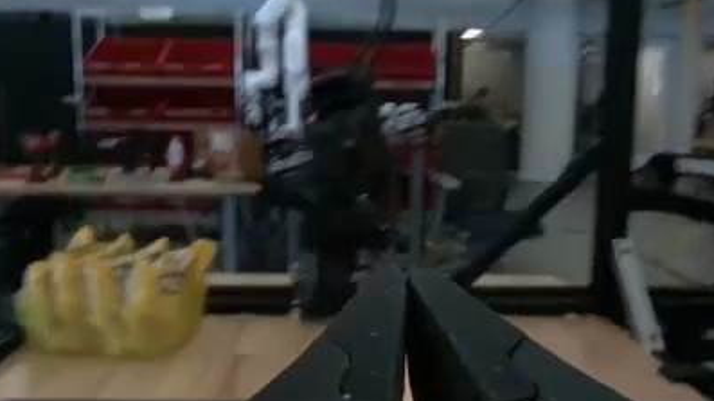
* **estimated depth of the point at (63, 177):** 333.0cm
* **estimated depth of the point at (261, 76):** 304.7cm
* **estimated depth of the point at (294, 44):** 291.9cm
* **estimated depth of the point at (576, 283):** 91.3cm
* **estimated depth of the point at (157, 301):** 64.5cm
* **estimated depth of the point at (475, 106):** 478.1cm
